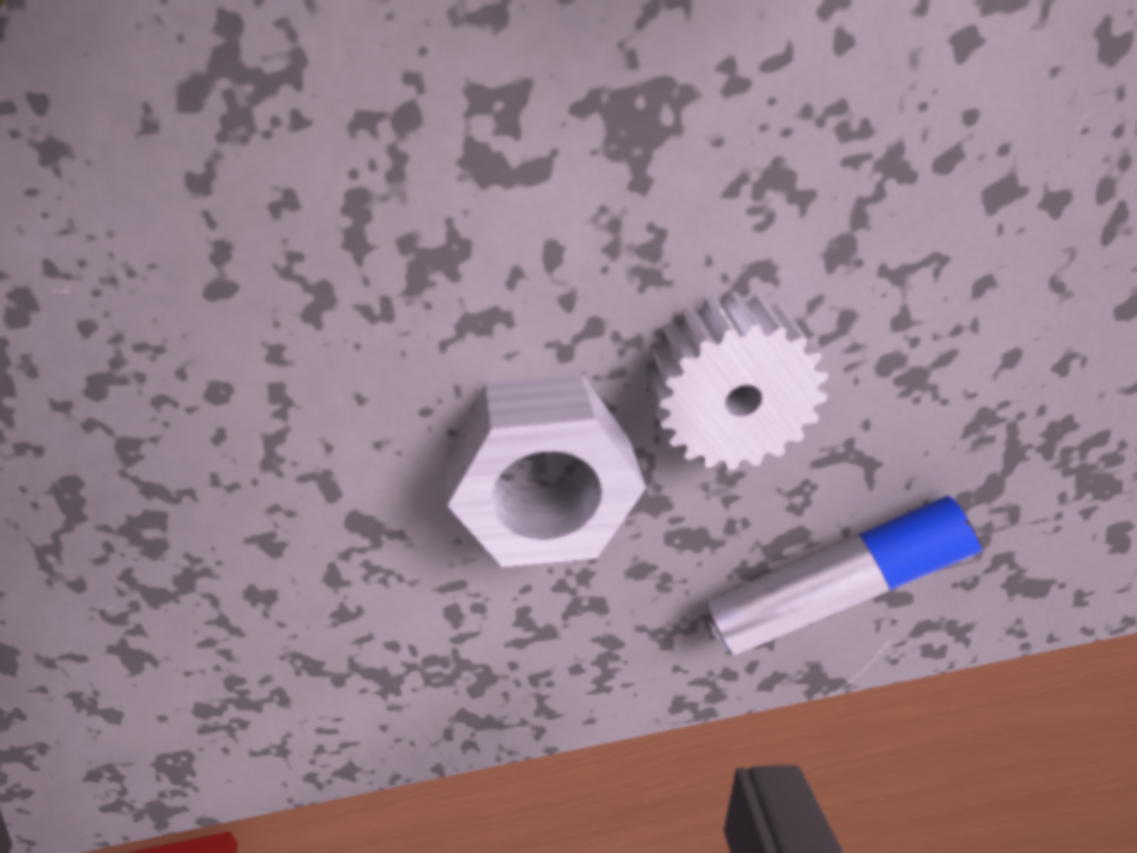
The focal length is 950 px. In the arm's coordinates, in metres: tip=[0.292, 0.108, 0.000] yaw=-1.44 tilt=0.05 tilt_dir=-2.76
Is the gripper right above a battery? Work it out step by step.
Battery: at (844, 574)
Where the gripper would land: (377, 576)
Gap right in the image ~ 0.078 m
Gap up in the image ~ 0.006 m
Image right, in the arm's axes = (cos(yaw), sin(yaw)) = (cos(-1.44), sin(-1.44)) = (0.130, -0.991)
Image up, in the arm's axes = (-sin(yaw), cos(yaw)) = (0.991, 0.130)
Move = gap right * image right + gap up * image up = 0.078 * (0.130, -0.991) + 0.006 * (0.991, 0.130) = (0.016, -0.077) m
Target = tip + move = (0.292, 0.108) + (0.016, -0.077) = (0.308, 0.031) m
Length of the move = sqrt(0.016**2 + (-0.077)**2) = 0.079 m
Lined up (within 0.02 m)? 0.079 >= 0.02, so no
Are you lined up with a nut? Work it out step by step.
Nut: at (555, 507)
Where the gripper would land: (377, 576)
Gap right in the image ~ 0.030 m
Gap up in the image ~ 0.019 m
Image right, in the arm's axes = (cos(yaw), sin(yaw)) = (cos(-1.44), sin(-1.44)) = (0.130, -0.991)
Image up, in the arm's axes = (-sin(yaw), cos(yaw)) = (0.991, 0.130)
Move = gap right * image right + gap up * image up = 0.030 * (0.130, -0.991) + 0.019 * (0.991, 0.130) = (0.023, -0.027) m
Target = tip + move = (0.292, 0.108) + (0.023, -0.027) = (0.315, 0.081) m
Length of the move = sqrt(0.023**2 + (-0.027)**2) = 0.035 m
Lined up (within 0.02 m)? 0.035 >= 0.02, so no
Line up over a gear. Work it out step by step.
Gear: at (725, 361)
Where the gripper would land: (377, 576)
Gap right in the image ~ 0.052 m
Gap up in the image ~ 0.048 m
Image right, in the arm's axes = (cos(yaw), sin(yaw)) = (cos(-1.44), sin(-1.44)) = (0.130, -0.991)
Image up, in the arm's axes = (-sin(yaw), cos(yaw)) = (0.991, 0.130)
Move = gap right * image right + gap up * image up = 0.052 * (0.130, -0.991) + 0.048 * (0.991, 0.130) = (0.054, -0.045) m
Target = tip + move = (0.292, 0.108) + (0.054, -0.045) = (0.346, 0.063) m
Length of the move = sqrt(0.054**2 + (-0.045)**2) = 0.070 m
Lined up to begin with (within 0.02 m)? 0.070 >= 0.02, so no
